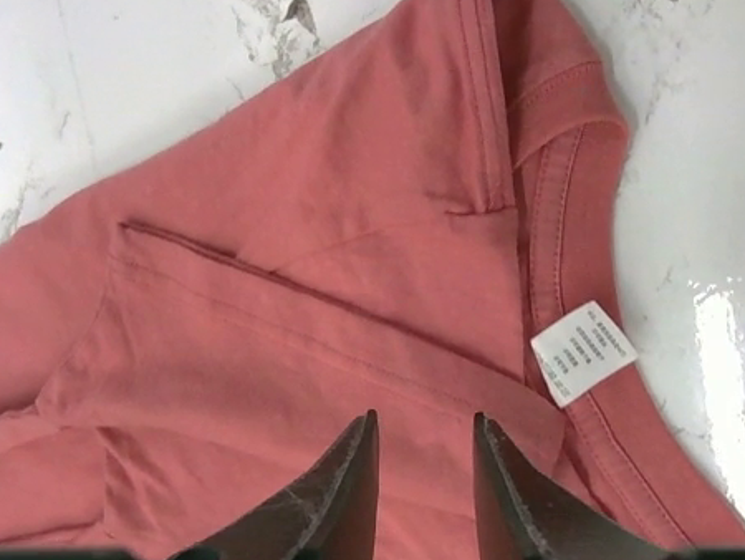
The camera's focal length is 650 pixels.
Sharing only one half of the picture, left or right, which half would mostly leave out the white label at pixel x=585, y=347? Format: JSON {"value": "left"}
Within the frame, could more equal-width items be lined up side by side to the left of the white label at pixel x=585, y=347 than to its right? Format: JSON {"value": "yes"}
